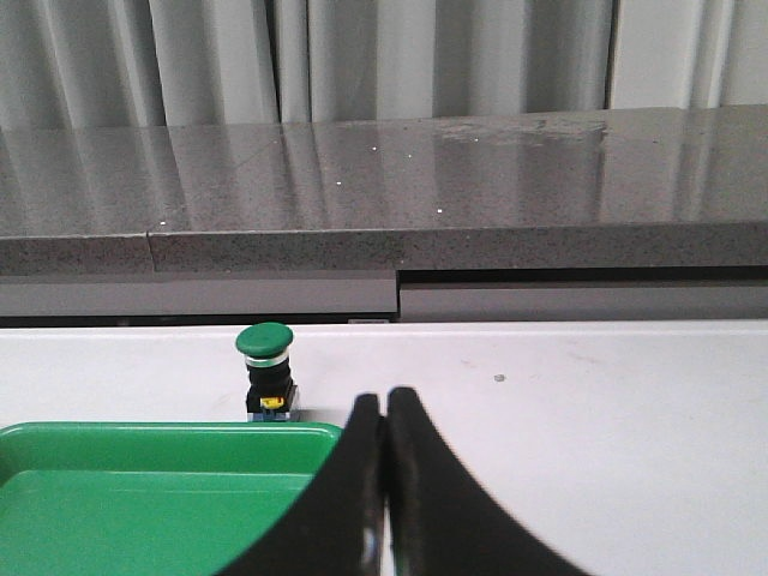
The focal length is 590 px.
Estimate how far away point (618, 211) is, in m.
0.535
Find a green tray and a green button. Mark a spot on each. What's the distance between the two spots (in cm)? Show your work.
Green tray: at (102, 498), depth: about 37.2 cm
Green button: at (268, 339), depth: about 39.6 cm
Difference in the image plane: about 13.8 cm
Depth difference = 39.6 - 37.2 = 2.4 cm
Distance = sqrt(difference in the image plane^2 + depth difference^2) = sqrt(13.8^2 + 2.4^2) = 14.0 cm
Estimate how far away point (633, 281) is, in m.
0.539
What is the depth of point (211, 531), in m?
0.345
